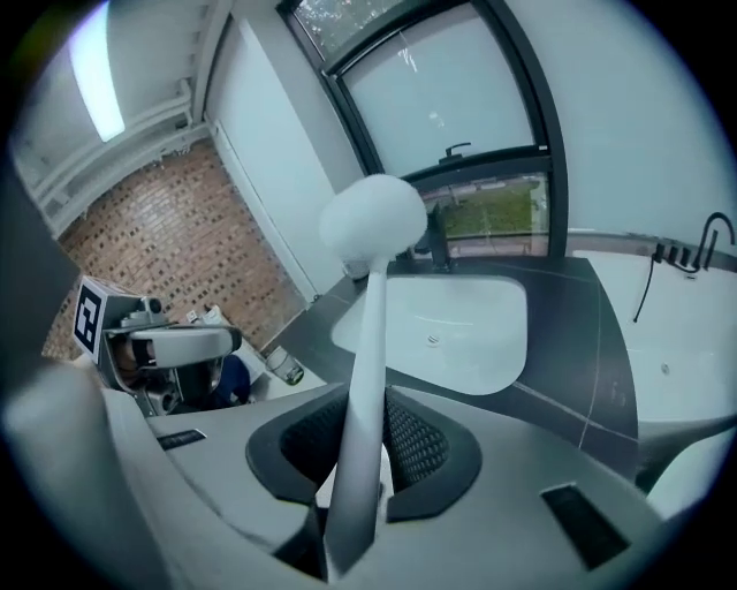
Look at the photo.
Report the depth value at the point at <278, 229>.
6.5 ft from the camera.
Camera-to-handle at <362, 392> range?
Around 0.3 ft.
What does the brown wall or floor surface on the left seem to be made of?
It seems to be made of bricks.
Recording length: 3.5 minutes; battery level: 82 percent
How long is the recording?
3.5 minutes
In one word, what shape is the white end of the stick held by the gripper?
Round
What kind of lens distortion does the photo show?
Strong fisheye distortion
